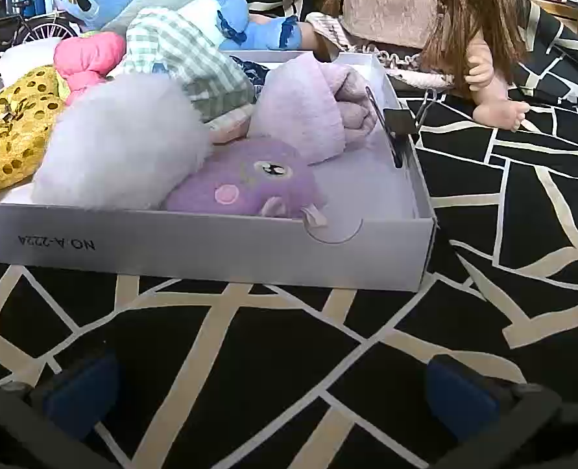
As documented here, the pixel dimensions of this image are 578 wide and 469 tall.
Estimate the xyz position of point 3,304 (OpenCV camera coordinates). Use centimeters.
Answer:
(-11.8, 2.9, 17.5)

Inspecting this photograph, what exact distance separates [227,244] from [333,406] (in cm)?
7.0

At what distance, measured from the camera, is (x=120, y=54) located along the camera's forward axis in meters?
0.26

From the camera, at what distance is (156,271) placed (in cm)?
18.8

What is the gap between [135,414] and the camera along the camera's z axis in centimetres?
13.9

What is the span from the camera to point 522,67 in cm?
38.6

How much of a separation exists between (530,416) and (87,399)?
0.10 m

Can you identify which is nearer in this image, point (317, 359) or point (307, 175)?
point (317, 359)

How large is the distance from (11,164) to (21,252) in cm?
7.0

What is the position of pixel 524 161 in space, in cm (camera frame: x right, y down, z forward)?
(15.2, -4.7, 28.3)

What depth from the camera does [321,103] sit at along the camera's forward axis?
0.24m

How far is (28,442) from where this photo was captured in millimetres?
64

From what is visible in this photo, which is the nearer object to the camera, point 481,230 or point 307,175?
point 307,175

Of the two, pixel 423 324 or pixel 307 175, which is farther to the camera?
pixel 307 175

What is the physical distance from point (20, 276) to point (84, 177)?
0.06 meters

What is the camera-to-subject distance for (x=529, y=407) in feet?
0.25

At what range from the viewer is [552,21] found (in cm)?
38.9

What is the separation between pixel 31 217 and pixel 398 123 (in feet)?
0.58

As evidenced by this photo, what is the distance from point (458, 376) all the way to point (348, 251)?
0.07 metres

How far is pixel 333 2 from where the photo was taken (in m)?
0.40

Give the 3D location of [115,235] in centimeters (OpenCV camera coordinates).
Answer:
(-6.6, 0.0, 17.8)

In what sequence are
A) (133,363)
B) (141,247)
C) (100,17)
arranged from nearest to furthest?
(133,363)
(141,247)
(100,17)

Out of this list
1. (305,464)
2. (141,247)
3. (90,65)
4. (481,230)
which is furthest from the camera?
(90,65)
